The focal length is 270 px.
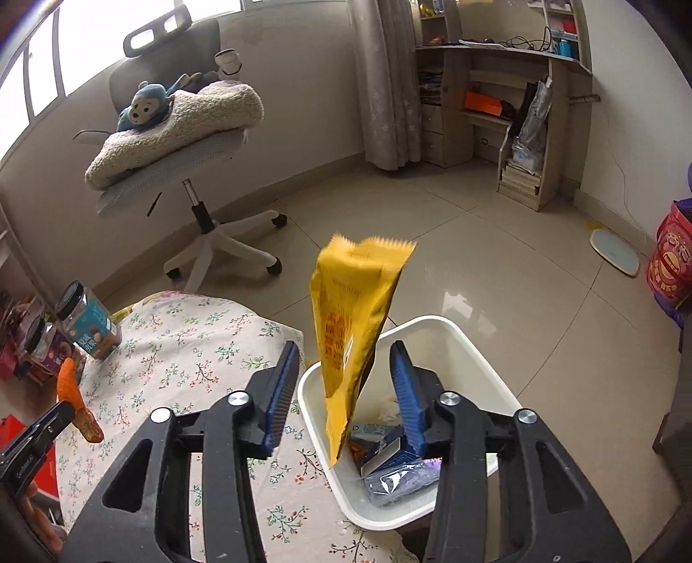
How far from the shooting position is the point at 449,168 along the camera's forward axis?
1.319 metres

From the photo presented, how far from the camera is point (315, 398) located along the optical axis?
319 mm

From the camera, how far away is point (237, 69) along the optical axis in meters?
0.585

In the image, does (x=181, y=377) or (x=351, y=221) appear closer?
(x=181, y=377)

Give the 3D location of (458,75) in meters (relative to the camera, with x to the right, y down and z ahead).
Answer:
(0.596, -1.102, 0.999)

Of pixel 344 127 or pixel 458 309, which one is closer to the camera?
pixel 458 309

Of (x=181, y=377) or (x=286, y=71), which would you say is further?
(x=286, y=71)

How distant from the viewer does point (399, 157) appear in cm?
124.9

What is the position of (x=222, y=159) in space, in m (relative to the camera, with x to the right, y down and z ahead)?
(-0.310, -0.310, 0.569)

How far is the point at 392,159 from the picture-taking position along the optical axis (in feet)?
4.040

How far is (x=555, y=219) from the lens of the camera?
0.877m

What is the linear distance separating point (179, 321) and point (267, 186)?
1.029 metres

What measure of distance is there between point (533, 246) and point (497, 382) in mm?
767

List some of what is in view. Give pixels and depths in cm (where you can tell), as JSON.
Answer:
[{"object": "yellow wrapper", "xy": [350, 329]}, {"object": "white bin", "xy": [433, 333], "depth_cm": 35.1}]

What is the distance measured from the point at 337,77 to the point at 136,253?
1395 mm

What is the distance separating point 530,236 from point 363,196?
2.489 ft

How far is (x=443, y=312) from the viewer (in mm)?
675

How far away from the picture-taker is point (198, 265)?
833mm
